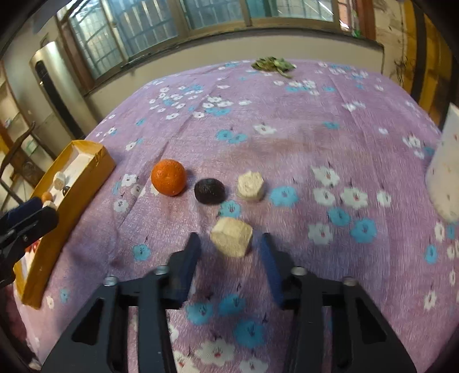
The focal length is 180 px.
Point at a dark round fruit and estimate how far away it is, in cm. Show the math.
Pixel: (209, 190)
Endpoints: (194, 191), (225, 191)
Apparent span = 225 - 194 = 31 px
Actual span ≈ 2.6 cm
Depth = focal length × actual span / apparent span = 180 × 2.6 / 31 = 15.1 cm
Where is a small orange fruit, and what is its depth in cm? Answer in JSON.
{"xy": [168, 174], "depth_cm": 15.2}
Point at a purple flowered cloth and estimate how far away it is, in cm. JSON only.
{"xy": [341, 147], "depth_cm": 16.2}
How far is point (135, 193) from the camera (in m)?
0.179
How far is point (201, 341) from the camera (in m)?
0.086
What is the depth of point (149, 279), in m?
0.068
